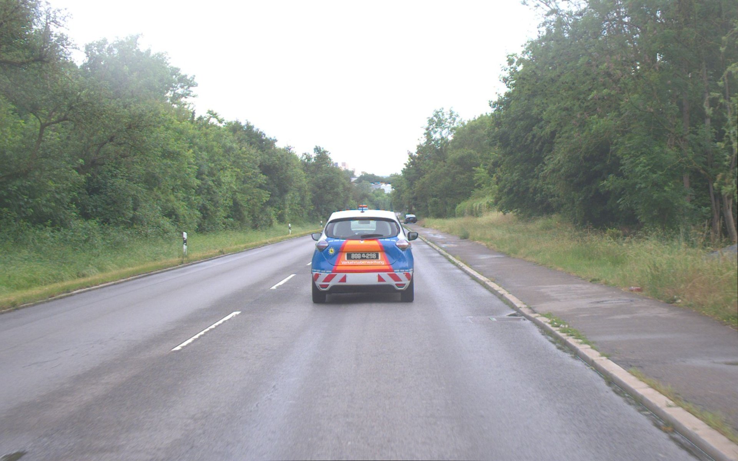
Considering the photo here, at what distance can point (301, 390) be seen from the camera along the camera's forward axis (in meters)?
11.0

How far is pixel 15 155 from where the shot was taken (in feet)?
132

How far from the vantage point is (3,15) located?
36802 mm

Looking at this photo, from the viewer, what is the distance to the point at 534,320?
18.4 meters

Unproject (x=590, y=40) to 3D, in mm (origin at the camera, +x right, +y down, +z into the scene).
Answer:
(7029, -5793, 41342)

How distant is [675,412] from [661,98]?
2948 cm

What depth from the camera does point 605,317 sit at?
17193mm

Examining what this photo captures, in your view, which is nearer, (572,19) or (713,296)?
(713,296)

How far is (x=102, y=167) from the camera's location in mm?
50908

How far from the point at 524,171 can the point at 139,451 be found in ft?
194

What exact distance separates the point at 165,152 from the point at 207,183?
17.2 meters

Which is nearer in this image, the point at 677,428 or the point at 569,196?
the point at 677,428

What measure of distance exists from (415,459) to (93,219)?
45599mm

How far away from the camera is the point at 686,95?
139 ft

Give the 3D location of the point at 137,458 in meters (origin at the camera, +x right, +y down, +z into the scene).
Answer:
(-1.39, 1.41, 8.00)

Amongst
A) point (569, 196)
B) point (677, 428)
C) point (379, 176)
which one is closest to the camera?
point (677, 428)

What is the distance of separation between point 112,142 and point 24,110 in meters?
4.19

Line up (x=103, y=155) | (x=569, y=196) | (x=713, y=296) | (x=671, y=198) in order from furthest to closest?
(x=569, y=196), (x=103, y=155), (x=671, y=198), (x=713, y=296)

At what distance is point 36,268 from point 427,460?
2772 centimetres

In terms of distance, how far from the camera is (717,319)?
1604 cm

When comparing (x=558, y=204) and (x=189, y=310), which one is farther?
(x=558, y=204)

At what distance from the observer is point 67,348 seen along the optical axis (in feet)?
50.3

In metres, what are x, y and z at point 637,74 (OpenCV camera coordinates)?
(8.53, -4.75, 41.51)
